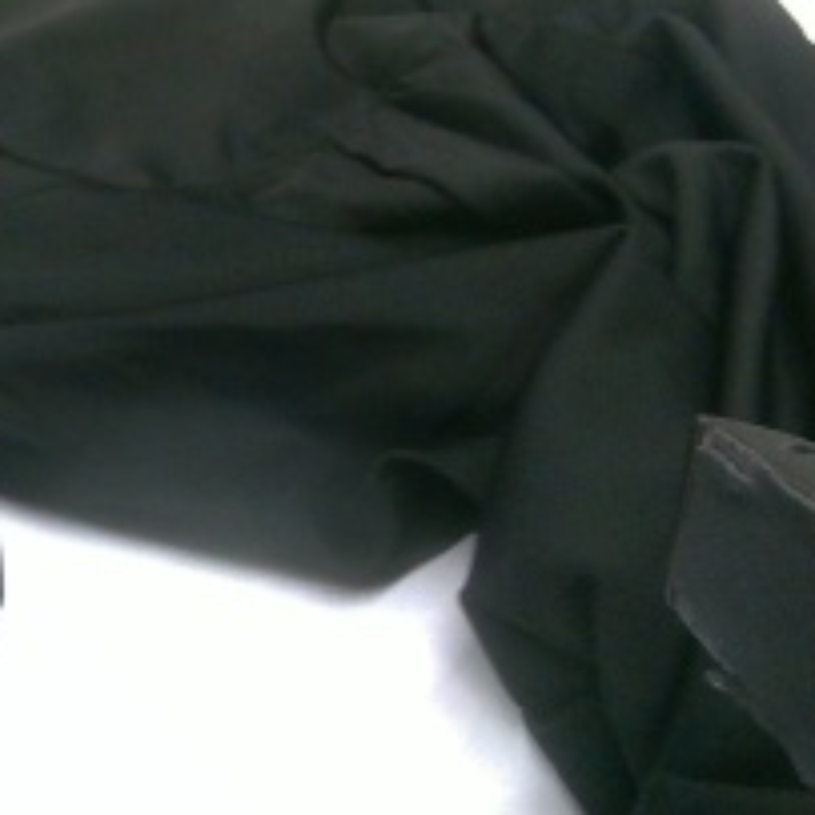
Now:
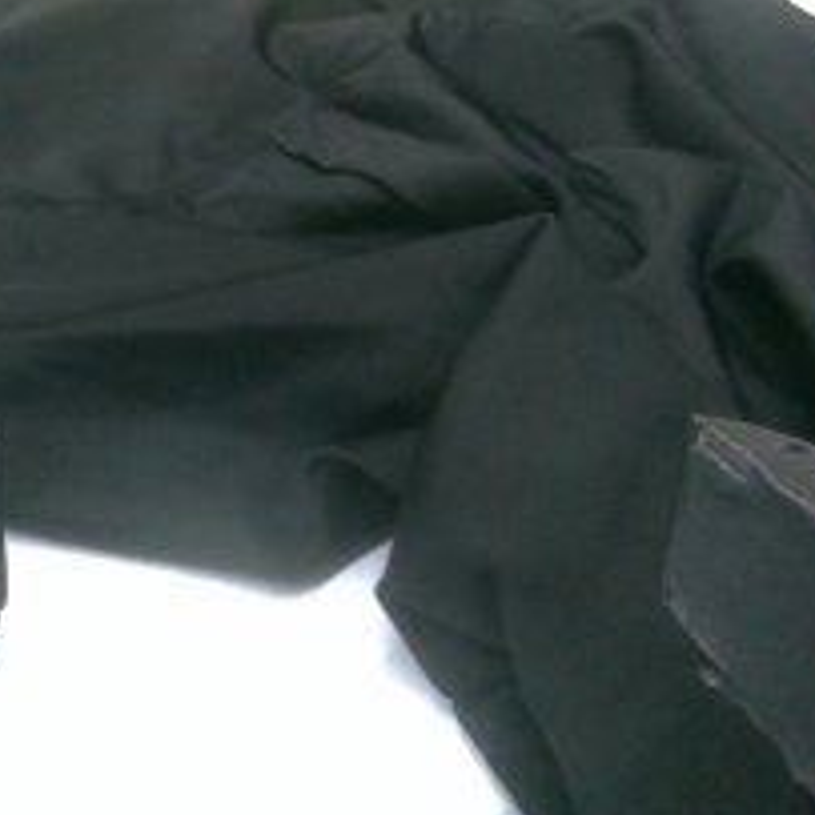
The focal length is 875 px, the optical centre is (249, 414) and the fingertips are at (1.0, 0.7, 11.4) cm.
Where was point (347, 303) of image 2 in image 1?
[413, 305]
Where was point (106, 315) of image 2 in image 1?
[169, 306]
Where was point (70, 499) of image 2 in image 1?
[132, 492]
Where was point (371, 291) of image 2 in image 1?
[437, 294]
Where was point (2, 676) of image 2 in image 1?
[21, 672]
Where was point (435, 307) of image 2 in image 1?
[508, 314]
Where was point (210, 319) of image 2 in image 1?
[275, 315]
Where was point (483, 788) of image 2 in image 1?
[549, 802]
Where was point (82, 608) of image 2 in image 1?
[120, 604]
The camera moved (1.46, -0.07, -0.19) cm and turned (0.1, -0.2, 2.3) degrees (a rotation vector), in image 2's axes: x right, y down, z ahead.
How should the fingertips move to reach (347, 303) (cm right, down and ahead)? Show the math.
Same point in image 1: (413, 305)
Lens distortion: small
Corrected for the turn = (413, 305) rotated by (-0.1, 0.2, -2.3) degrees = (412, 300)
Disparity in x = 412 − 347 = 65 px
Pixels from centre = 412 − 249 = 163 px
Depth = (focal length × move right − pixels from centre × move ahead) / disparity = (875 × 1.46 − 163 × (-0.19)) / 65 = (1277.5 − (-30.97)) / 65 = 1308.47 / 65 = 20.1 cm
Right of the camera = (x − centre x) × depth / focal length = (347 − 249) × 20.1 / 875 = 2.3 cm
Down from the camera = (y − centre y) × depth / focal length = (303 − 414) × 20.1 / 875 = -2.5 cm
From the fingertips = (right, down, depth) − fingertips = (2.3, -2.5, 20.1) − (1.0, 0.7, 11.4) = (1.3, -3.2, 8.7) cm
Between the fingers? no
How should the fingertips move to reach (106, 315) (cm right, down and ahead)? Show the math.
Same point in image 1: (169, 306)
Lens distortion: small
Corrected for the turn = (169, 306) rotated by (-0.1, 0.2, -2.3) degrees = (168, 311)
Disparity in x = 168 − 106 = 62 px
Pixels from centre = 168 − 249 = -81 px
Depth = (focal length × move right − pixels from centre × move ahead) / disparity = (875 × 1.46 − (-81) × (-0.19)) / 62 = (1277.5 − 15.39) / 62 = 1262.11 / 62 = 20.4 cm
Right of the camera = (x − centre x) × depth / focal length = (106 − 249) × 20.4 / 875 = -3.3 cm
Down from the camera = (y − centre y) × depth / focal length = (315 − 414) × 20.4 / 875 = -2.3 cm
From the fingertips = (right, down, depth) − fingertips = (-3.3, -2.3, 20.4) − (1.0, 0.7, 11.4) = (-4.3, -3.0, 9.0) cm
Between the fingers? no
